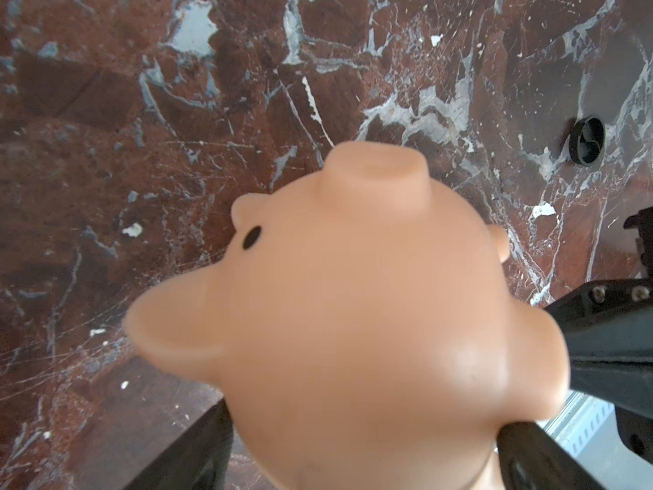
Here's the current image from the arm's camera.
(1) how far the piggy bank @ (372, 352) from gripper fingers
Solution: The gap is 4.1cm.
